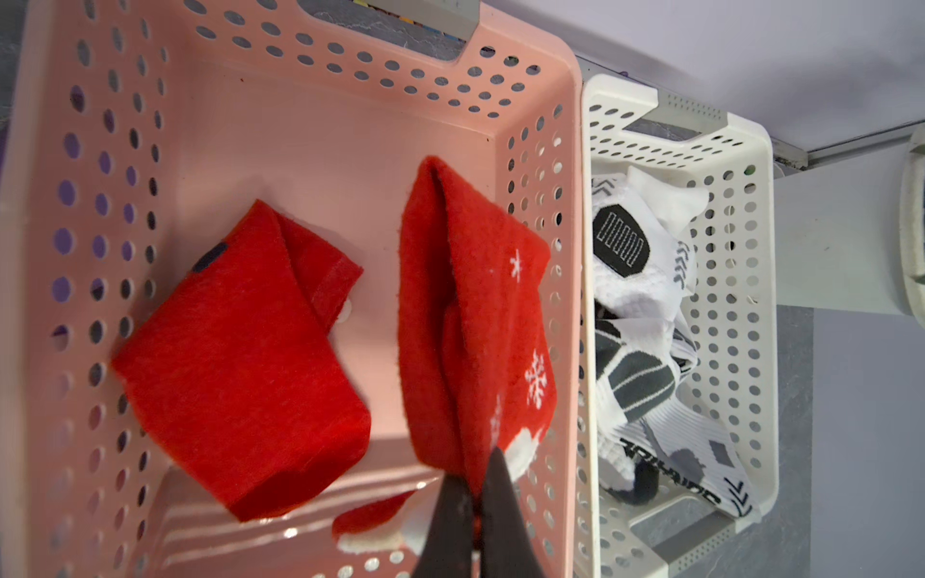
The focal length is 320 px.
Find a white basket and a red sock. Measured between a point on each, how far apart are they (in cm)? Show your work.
White basket: pixel (724, 159), depth ≈ 28.8 cm
Red sock: pixel (242, 396), depth ≈ 15.9 cm
Gap in the image plane ≈ 37.3 cm
Depth gap = 28.8 − 15.9 = 12.9 cm
Total distance = √(gap in the image plane² + depth gap²) = √(37.3² + 12.9²) = 39.5 cm
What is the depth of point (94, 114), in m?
0.115
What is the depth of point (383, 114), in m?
0.214
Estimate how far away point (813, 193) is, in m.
0.308
